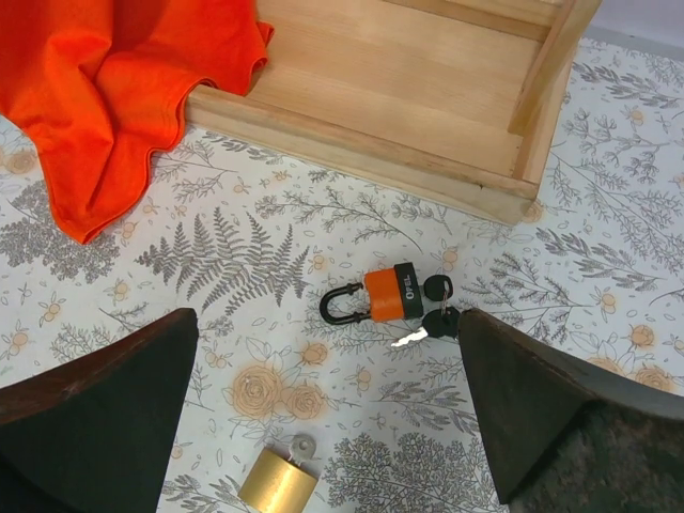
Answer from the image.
Work out how far the brass padlock @ column 279, row 481 is from the camera's viewpoint.
About 33.1 cm from the camera.

Estimate how far the brass padlock @ column 279, row 481 lies from the orange padlock @ column 393, row 294 in the physical scene.
They're about 16.6 cm apart.

dist pixel column 400, row 286 to the small silver key @ column 304, row 445?
I get 14.6 cm.

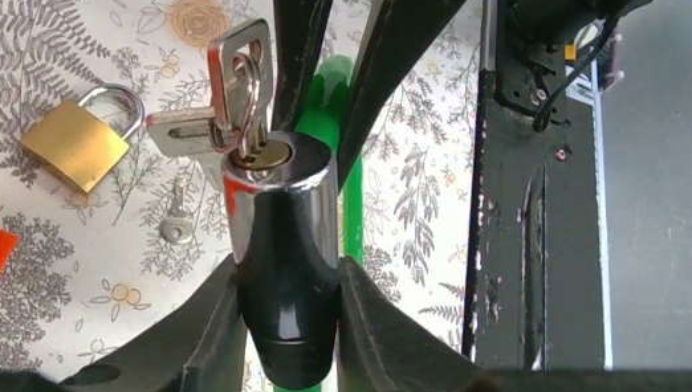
Work out how far the lock barrel @ column 280, row 225 is from the camera's viewpoint.
About 10.0 cm from the camera.

Estimate how far the key @ column 241, row 93 lies from pixel column 627, row 338 in the physical scene.
They're about 46.4 cm apart.

dist the lock barrel @ column 280, row 225 to pixel column 62, row 257?
I get 25.7 cm.

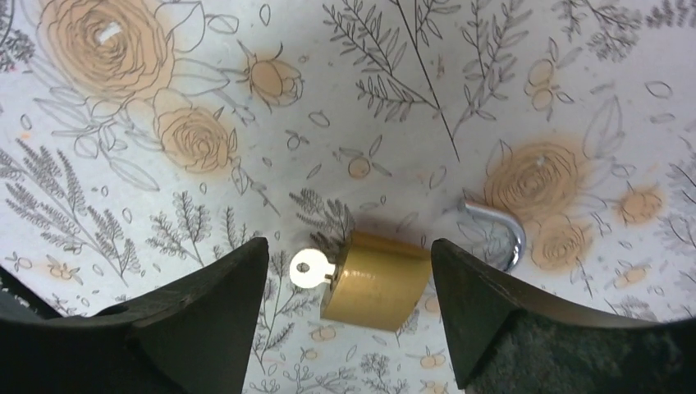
Work out how far the tiny bare metal key @ column 310, row 269 is from the camera's viewpoint.
About 16.0 cm from the camera.

Estimate how far pixel column 440, row 176 lies from the tiny bare metal key @ column 310, row 269 in the physical scene.
They're about 7.0 cm apart.

dist the brass padlock @ column 377, row 279 to pixel column 641, row 79?
I get 12.9 cm.

